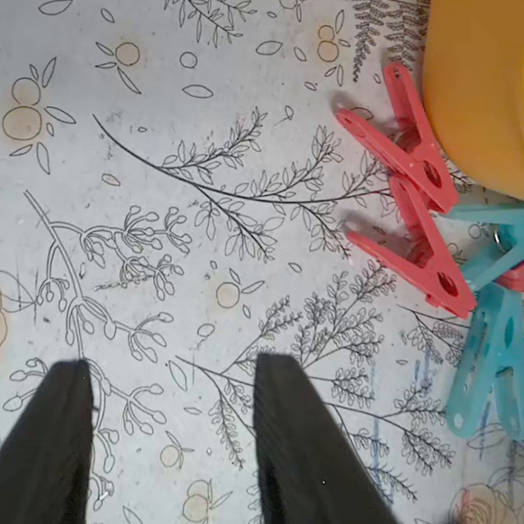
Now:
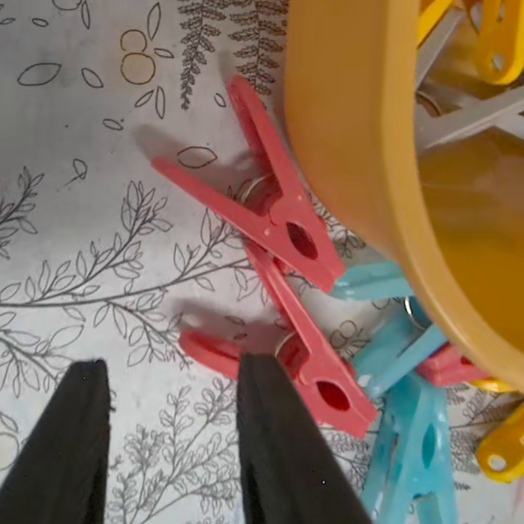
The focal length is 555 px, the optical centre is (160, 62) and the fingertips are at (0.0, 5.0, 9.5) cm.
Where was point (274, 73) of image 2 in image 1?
[412, 64]
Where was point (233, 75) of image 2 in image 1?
[386, 63]
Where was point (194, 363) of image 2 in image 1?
[351, 256]
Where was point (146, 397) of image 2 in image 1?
[319, 274]
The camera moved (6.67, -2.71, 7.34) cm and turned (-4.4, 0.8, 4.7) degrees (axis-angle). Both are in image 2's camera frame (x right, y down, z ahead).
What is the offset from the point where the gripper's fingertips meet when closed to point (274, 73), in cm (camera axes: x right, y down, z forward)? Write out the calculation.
Same point in image 1: (412, 64)
Lens distortion: small
With the camera's turn undone = (412, 64) rotated by (4.4, -0.8, -4.7) degrees = (401, 1)
Shift in x = 401 - 274 = 127 px
Pixels from centre = 401 - 160 = 241 px
Depth = (focal length · move right - pixels from centre · move ahead) / shift = (555 · 6.67 - 241 · 7.34) / 127 = (3701.85 - 1768.94) / 127 = 1932.91 / 127 = 15.2 cm
Right of the camera = (x - centre x) · depth / focal length = (274 - 160) · 15.2 / 555 = 3.1 cm
Down from the camera = (y - centre y) · depth / focal length = (73 - 62) · 15.2 / 555 = 0.3 cm
Offset = (right, down, depth) - fingertips = (3.1, 0.3, 15.2) - (0.0, 5.0, 9.5) = (3.1, -4.7, 5.7) cm
Would the fingertips close on that exact spot? no
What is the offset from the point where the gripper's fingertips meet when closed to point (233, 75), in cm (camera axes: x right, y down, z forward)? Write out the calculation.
Same point in image 1: (386, 63)
Lens distortion: small
With the camera's turn undone = (386, 63) rotated by (4.4, -0.8, -4.7) degrees = (376, 2)
Shift in x = 376 - 233 = 143 px
Pixels from centre = 376 - 160 = 216 px
Depth = (focal length · move right - pixels from centre · move ahead) / shift = (555 · 6.67 - 216 · 7.34) / 143 = (3701.85 - 1585.44) / 143 = 2116.41 / 143 = 14.8 cm
Right of the camera = (x - centre x) · depth / focal length = (233 - 160) · 14.8 / 555 = 1.9 cm
Down from the camera = (y - centre y) · depth / focal length = (75 - 62) · 14.8 / 555 = 0.3 cm
Offset = (right, down, depth) - fingertips = (1.9, 0.3, 14.8) - (0.0, 5.0, 9.5) = (1.9, -4.7, 5.3) cm
Would the fingertips close on that exact spot? no
